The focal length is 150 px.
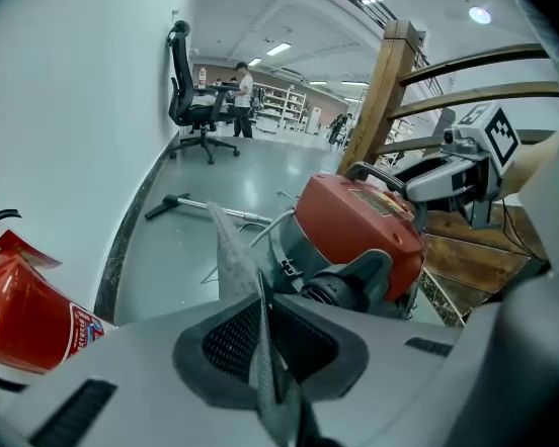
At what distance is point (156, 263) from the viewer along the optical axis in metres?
0.439

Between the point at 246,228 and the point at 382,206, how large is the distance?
591 millimetres

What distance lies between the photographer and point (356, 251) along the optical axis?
5.84 inches

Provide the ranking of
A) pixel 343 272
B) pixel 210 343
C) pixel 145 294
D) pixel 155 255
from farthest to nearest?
1. pixel 155 255
2. pixel 145 294
3. pixel 343 272
4. pixel 210 343

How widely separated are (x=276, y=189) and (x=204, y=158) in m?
0.783

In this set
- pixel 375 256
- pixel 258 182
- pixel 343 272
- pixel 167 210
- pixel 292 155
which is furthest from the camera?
pixel 292 155

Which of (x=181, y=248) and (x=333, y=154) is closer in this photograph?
(x=181, y=248)

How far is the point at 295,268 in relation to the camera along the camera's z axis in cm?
21.0

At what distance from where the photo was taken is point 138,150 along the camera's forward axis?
543 mm

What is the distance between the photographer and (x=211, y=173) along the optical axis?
41.78 inches

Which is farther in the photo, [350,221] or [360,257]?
[350,221]

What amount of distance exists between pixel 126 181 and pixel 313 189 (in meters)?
0.747

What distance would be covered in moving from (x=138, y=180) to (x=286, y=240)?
2.755 ft

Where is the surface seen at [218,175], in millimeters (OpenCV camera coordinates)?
(-456, -365, 1061)

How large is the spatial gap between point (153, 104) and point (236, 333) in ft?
4.229

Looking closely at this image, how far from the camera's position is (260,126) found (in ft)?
15.468

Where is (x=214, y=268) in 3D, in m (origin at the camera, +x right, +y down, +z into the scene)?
(-0.231, 0.162, 0.502)

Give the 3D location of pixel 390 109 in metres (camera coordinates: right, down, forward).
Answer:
(0.626, -0.622, 0.634)

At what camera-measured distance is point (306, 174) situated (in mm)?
1533

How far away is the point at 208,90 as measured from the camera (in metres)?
1.150

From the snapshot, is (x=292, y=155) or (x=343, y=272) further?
(x=292, y=155)

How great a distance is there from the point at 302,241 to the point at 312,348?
0.467 ft

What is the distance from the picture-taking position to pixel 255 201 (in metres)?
0.917
